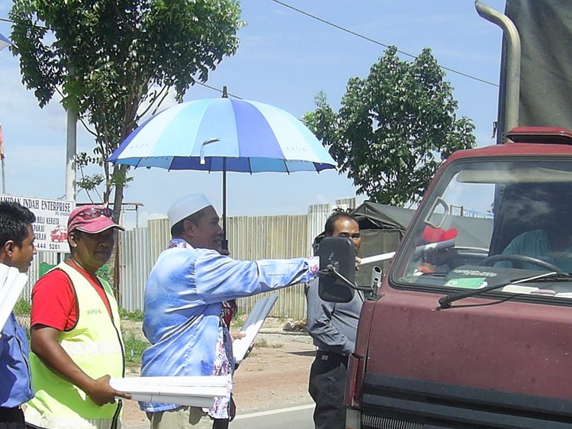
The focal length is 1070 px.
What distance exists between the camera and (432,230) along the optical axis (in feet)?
16.6

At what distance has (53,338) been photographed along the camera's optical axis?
189 inches

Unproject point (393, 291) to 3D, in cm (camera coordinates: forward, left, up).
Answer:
(477, -48, -34)

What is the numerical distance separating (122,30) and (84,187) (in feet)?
7.92

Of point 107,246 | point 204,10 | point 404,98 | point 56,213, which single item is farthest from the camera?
point 404,98

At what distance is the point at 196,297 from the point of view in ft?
17.0

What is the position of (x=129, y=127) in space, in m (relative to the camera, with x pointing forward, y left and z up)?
(15.28, 2.22, 1.22)

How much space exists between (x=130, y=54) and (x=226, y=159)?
628cm

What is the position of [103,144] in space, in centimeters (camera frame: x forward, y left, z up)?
(1542, 261, 99)

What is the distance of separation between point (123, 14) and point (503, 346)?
11.4 meters

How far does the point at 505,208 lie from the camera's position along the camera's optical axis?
5108 millimetres

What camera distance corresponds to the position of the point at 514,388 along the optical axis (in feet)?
13.7

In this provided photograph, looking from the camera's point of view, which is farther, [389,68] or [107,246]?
[389,68]

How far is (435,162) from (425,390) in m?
15.7

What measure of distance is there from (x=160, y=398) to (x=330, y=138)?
15.8 metres

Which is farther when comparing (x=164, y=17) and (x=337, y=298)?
(x=164, y=17)

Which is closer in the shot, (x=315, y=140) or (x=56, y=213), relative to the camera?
(x=315, y=140)

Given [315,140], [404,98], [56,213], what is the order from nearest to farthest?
[315,140] → [56,213] → [404,98]

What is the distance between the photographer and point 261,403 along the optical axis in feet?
41.4

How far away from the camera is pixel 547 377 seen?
4.12 m

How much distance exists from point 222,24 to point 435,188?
10508mm

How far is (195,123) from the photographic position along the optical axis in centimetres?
766

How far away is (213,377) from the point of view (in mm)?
5090
